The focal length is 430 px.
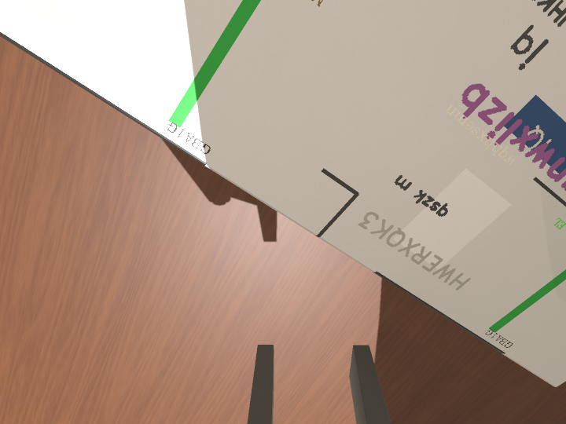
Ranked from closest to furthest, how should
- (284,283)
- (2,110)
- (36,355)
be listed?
(2,110) → (284,283) → (36,355)

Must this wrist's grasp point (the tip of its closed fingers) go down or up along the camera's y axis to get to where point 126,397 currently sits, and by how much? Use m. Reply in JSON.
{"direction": "down", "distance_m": 0.049}

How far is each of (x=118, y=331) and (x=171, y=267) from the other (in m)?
0.05

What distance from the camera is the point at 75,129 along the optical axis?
0.513ft

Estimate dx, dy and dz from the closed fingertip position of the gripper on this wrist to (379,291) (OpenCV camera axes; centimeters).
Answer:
(3.3, -1.4, 5.0)

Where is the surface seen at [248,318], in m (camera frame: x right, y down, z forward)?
(-0.016, 0.050, 0.201)

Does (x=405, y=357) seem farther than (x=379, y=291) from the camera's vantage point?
Yes

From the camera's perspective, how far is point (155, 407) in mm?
233

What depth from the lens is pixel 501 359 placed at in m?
0.21

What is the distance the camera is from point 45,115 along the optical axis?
154 millimetres

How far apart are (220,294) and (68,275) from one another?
0.07m

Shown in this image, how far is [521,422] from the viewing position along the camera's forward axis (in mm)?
239

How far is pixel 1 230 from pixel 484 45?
0.609ft

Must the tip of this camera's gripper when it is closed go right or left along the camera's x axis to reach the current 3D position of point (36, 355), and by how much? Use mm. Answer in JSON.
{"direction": "left", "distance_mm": 132}

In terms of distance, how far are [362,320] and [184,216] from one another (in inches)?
3.76

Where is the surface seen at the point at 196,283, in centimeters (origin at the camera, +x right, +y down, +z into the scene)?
(-3.8, 3.2, 19.1)

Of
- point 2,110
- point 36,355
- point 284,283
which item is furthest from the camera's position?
point 36,355

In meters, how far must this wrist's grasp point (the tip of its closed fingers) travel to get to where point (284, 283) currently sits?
0.05

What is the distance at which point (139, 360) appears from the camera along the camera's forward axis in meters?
0.21

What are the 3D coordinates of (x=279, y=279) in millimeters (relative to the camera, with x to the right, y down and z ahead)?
(-2, 30, 190)

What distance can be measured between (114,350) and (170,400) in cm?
4.4

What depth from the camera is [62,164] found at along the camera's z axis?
16.3cm

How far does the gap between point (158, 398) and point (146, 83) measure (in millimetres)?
190

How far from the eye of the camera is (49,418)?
0.24m

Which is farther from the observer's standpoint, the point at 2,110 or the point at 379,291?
the point at 379,291

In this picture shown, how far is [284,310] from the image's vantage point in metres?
0.20
